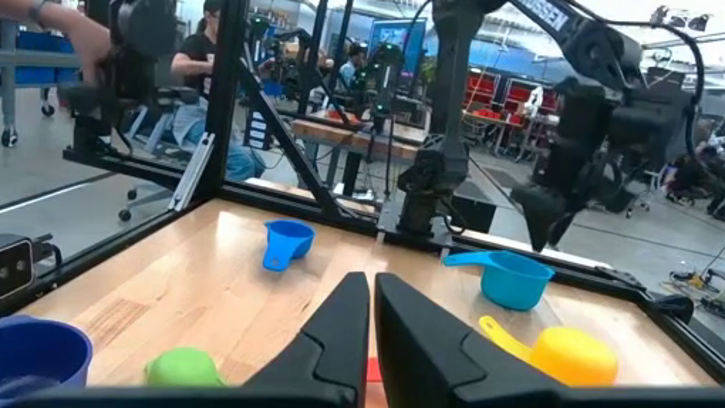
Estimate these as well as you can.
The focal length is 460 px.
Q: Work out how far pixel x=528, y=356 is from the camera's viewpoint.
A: 487 mm.
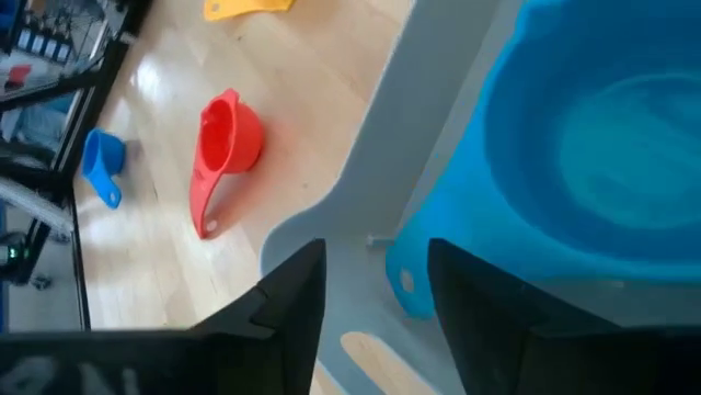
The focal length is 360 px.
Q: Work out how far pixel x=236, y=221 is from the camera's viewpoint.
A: 295 mm.
